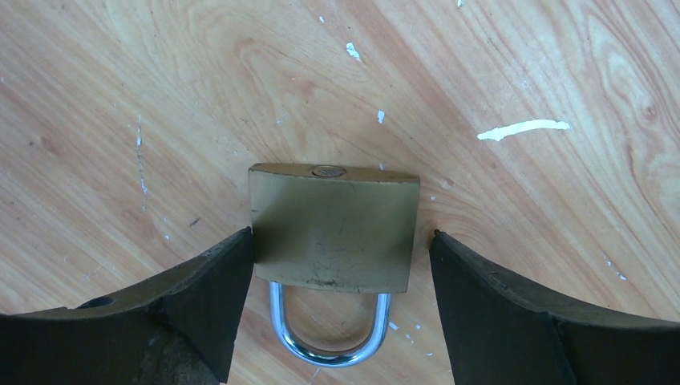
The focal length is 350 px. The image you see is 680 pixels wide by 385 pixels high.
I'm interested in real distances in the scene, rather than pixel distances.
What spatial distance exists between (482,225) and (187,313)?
0.117 m

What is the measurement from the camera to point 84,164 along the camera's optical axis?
15.5 cm

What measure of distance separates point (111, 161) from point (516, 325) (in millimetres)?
168

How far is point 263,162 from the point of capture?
0.147 metres

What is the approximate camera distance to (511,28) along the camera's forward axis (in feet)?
0.397

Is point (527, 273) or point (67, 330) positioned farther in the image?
point (527, 273)

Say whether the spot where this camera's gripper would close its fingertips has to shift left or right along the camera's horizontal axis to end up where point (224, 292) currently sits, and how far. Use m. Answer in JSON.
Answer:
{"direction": "left", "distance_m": 0.037}

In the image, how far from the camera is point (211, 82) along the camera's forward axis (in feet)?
0.450

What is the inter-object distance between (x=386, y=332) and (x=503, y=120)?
11.0 centimetres

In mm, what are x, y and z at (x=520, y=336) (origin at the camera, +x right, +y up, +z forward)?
(37, -30, 73)

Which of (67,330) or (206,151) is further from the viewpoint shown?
(206,151)

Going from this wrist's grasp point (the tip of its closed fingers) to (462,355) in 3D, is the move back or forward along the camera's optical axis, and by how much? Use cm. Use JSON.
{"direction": "back", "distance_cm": 4.2}

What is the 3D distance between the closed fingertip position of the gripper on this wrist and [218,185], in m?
0.059

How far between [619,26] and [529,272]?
10.0cm

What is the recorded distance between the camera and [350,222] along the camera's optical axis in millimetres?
136

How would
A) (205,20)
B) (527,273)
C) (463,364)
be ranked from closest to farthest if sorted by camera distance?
(463,364), (205,20), (527,273)

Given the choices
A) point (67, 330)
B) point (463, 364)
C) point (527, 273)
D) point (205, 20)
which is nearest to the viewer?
point (67, 330)

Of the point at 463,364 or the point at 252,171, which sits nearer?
the point at 463,364

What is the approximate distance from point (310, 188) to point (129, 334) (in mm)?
82

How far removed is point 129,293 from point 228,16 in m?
0.102

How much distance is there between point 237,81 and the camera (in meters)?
0.136

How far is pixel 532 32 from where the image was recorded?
12.1 centimetres

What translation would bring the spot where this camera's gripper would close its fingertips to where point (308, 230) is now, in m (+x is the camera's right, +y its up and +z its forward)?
(-0.014, 0.003, -0.010)

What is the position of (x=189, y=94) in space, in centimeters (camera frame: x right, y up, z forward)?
(-6.3, 4.1, 14.0)

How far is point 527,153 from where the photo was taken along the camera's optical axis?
0.136 meters

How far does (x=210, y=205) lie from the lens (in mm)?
156

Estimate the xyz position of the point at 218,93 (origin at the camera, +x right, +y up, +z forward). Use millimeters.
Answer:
(-51, 41, 138)
